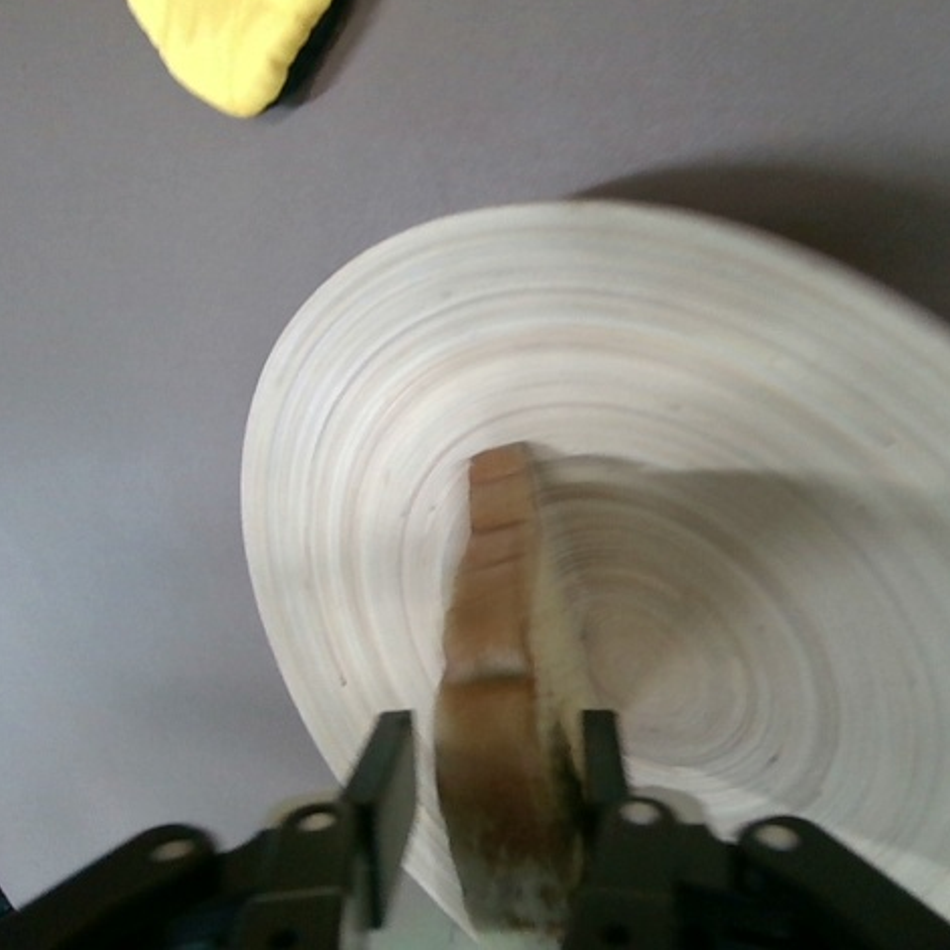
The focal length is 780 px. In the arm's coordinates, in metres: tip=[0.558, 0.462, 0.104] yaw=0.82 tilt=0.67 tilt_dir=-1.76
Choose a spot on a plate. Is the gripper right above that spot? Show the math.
Plate: pixel (884, 612)
Spot straight below the gripper: (571, 669)
Error right in the picture ~ 0.061 m
Error up in the picture ~ 0.013 m
Picture right, in the arm's axes = (cos(yaw), sin(yaw)) = (cos(0.82), sin(0.82)) = (0.682, 0.731)
Picture up, in the arm's axes = (-sin(yaw), cos(yaw)) = (-0.731, 0.682)
Move = error right * picture right + error up * picture up = 0.061 * (0.682, 0.731) + 0.013 * (-0.731, 0.682) = (0.032, 0.053) m
New position = tip + move = (0.558, 0.462) + (0.032, 0.053) = (0.590, 0.515) m
Length of the move = sqrt(0.032**2 + 0.053**2) = 0.062 m
Lined up (within 0.02 m)? 0.062 >= 0.02, so no
